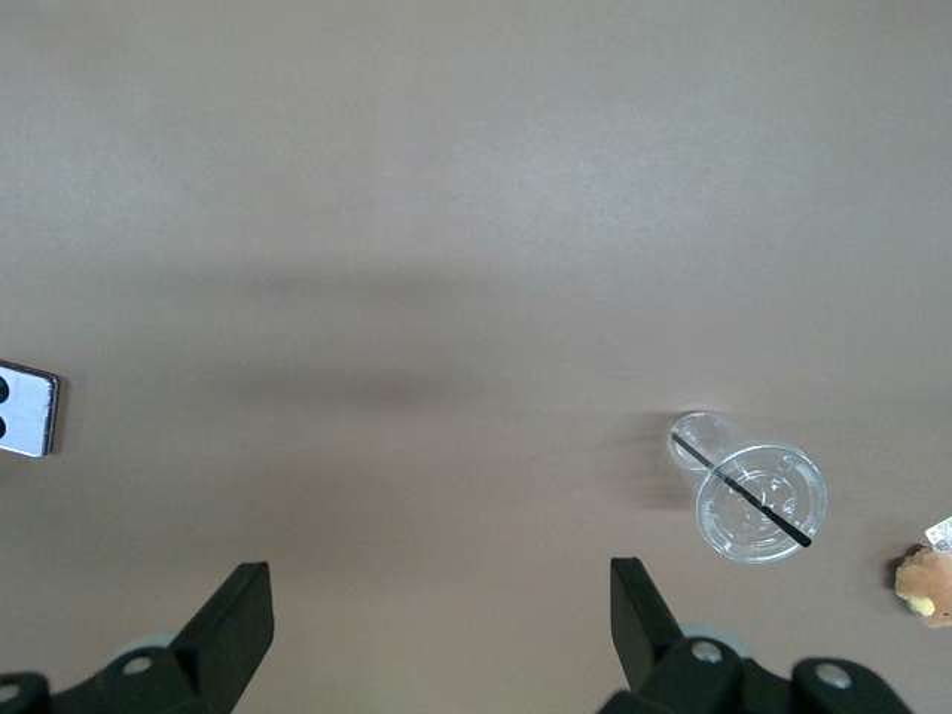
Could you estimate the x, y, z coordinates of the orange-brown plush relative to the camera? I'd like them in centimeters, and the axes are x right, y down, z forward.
44.5, 21.7, 57.0
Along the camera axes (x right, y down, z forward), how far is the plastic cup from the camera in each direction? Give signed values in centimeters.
21.2, 9.9, 43.3
